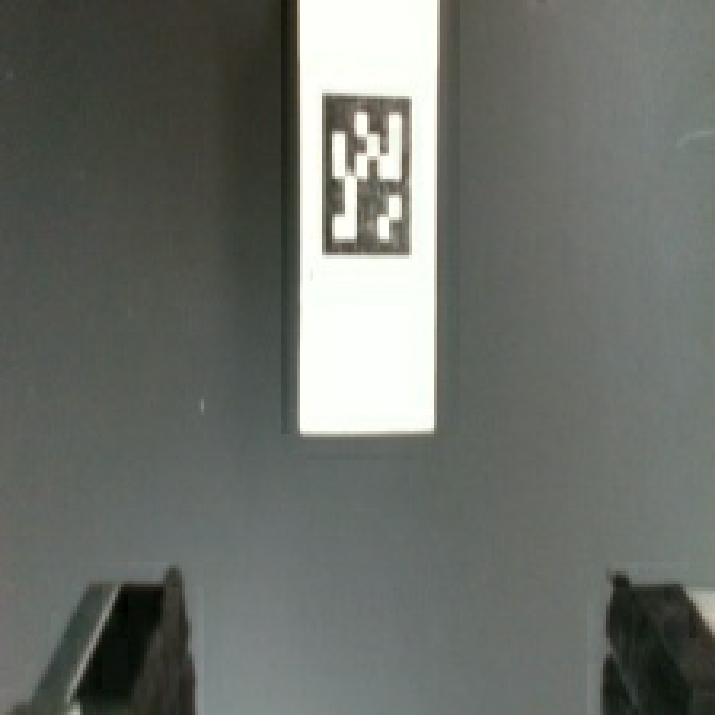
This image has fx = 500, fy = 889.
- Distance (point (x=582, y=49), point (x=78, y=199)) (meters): 0.142
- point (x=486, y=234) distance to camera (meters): 0.145
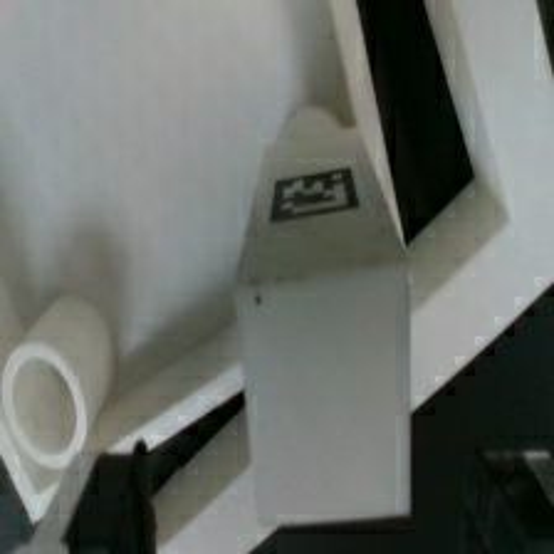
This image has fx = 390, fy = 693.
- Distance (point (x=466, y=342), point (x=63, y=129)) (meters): 0.159
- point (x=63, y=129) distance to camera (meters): 0.156
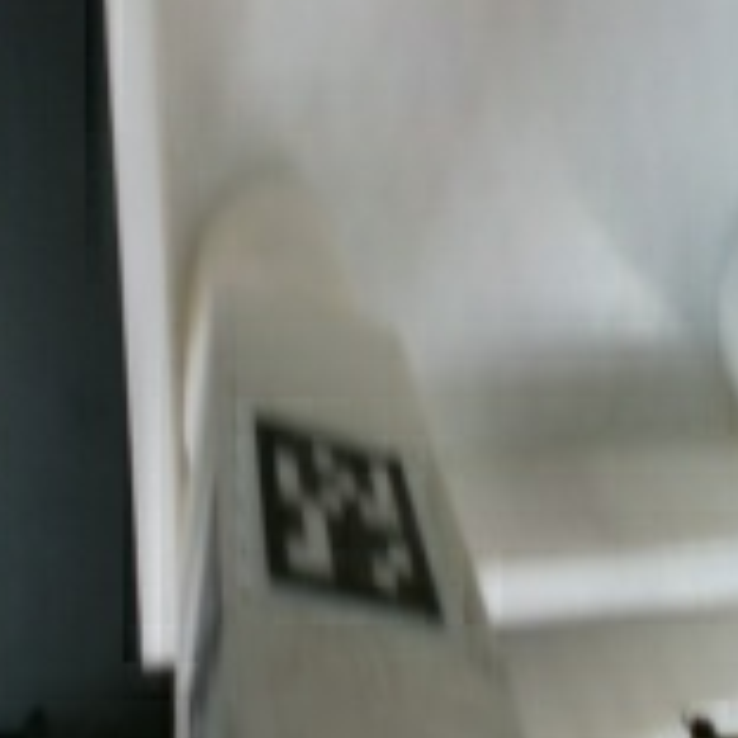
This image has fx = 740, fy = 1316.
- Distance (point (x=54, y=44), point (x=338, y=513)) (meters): 0.082
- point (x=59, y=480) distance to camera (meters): 0.152
